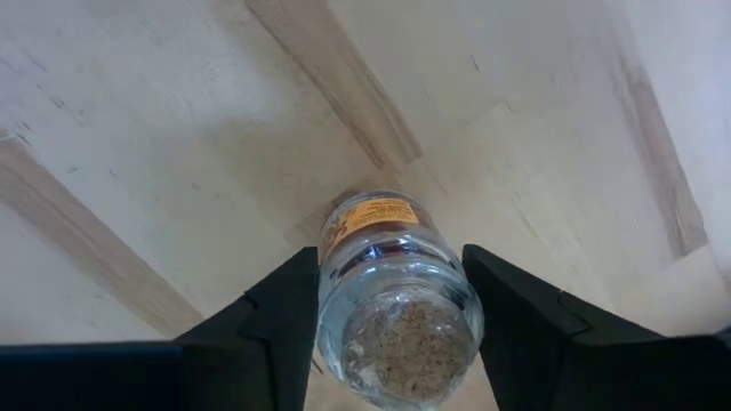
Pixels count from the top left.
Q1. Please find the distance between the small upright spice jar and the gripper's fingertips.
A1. 34 millimeters

